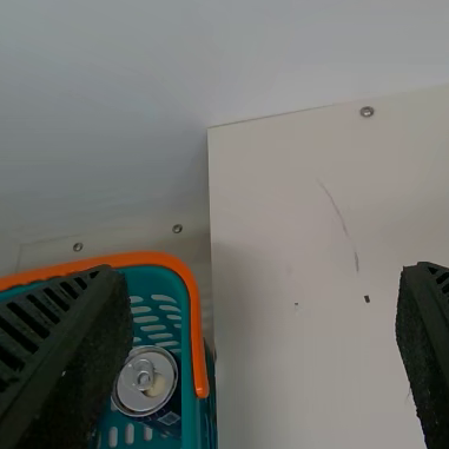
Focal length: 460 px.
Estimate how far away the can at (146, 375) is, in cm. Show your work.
Real size ≈ 5.8 cm
Edge pixels: (146, 345), (146, 424)
Size in the image = 424 - 345 = 79 px
Distance = focal length * real size / size in the image = 460 * 5.8 / 79 = 33.8 cm
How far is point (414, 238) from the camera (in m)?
0.40
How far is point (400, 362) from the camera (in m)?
0.35
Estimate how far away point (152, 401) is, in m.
0.34
